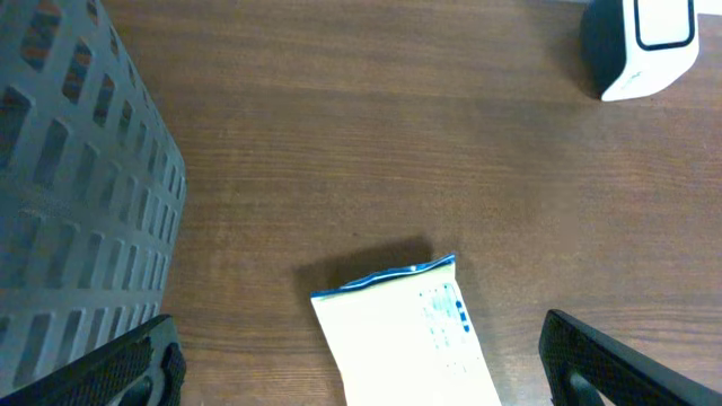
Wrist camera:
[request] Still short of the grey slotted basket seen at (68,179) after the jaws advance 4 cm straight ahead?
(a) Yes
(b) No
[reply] (a)
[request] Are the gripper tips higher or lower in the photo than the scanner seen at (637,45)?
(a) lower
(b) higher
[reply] (a)
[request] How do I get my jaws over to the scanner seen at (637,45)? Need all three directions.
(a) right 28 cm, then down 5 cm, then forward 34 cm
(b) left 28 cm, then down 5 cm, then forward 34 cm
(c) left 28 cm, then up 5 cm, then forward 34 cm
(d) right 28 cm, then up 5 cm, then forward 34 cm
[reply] (d)
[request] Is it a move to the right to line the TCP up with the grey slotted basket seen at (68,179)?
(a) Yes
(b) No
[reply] (b)
